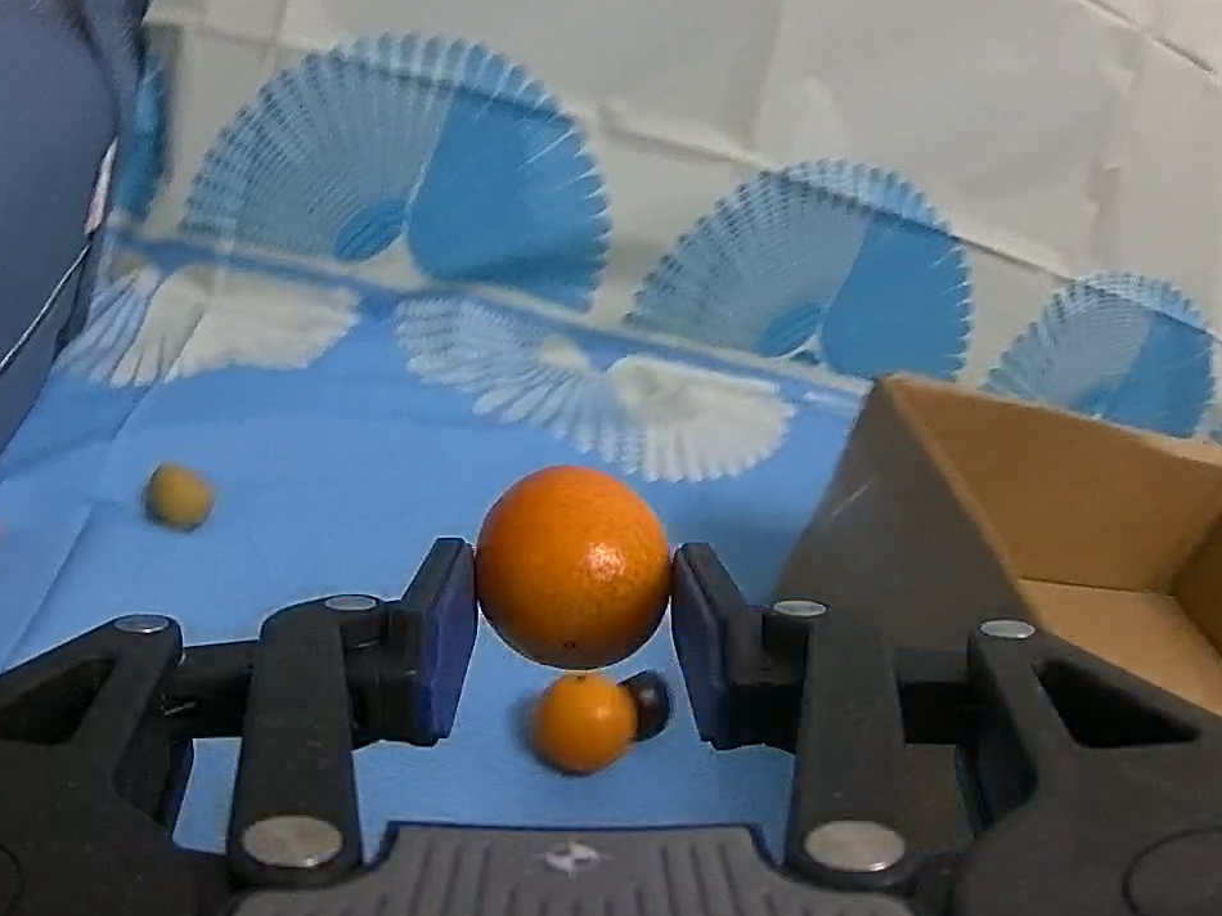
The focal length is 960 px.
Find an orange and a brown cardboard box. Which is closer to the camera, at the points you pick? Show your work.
Orange: at (574, 555), depth ≈ 14.5 cm
Brown cardboard box: at (1167, 555), depth ≈ 49.8 cm
Comparison: 14.5 < 49.8
Closer: orange
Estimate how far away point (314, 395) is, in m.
0.518
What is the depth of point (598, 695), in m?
0.347
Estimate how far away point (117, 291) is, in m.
0.566
